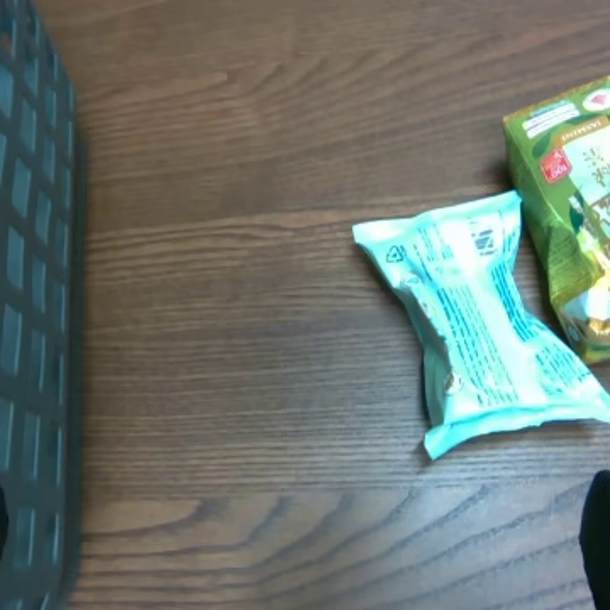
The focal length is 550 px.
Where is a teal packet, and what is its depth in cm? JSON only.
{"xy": [509, 382], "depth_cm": 23.7}
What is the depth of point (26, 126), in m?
0.261
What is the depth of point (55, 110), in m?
0.306
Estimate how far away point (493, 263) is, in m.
0.268
